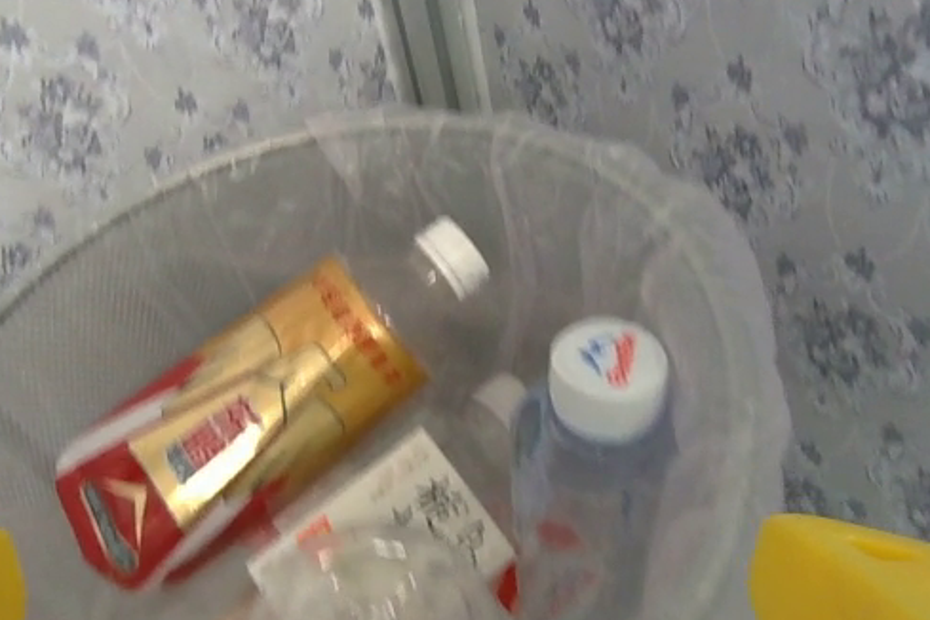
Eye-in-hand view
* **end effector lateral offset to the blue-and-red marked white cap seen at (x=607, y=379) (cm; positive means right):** +6.1
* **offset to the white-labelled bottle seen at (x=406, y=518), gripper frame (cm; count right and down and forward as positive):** (+1.0, +11.6, +13.0)
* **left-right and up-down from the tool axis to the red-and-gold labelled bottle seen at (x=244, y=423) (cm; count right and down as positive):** (-4.8, +9.0)
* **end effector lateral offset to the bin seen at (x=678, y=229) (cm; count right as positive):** +8.6
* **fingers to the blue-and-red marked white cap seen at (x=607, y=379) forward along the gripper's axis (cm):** 9.9
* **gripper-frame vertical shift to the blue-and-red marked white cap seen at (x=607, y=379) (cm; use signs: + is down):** +3.8
